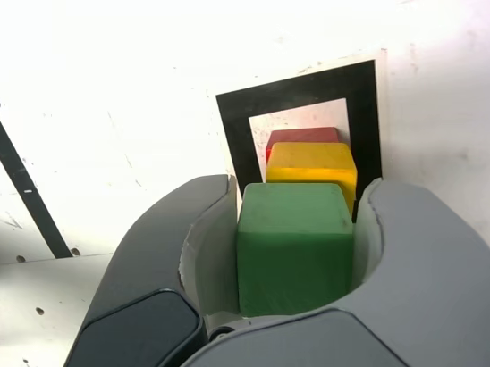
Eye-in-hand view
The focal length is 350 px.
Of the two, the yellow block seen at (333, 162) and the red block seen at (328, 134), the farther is the red block.
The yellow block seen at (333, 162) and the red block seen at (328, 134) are 6.2 centimeters apart.
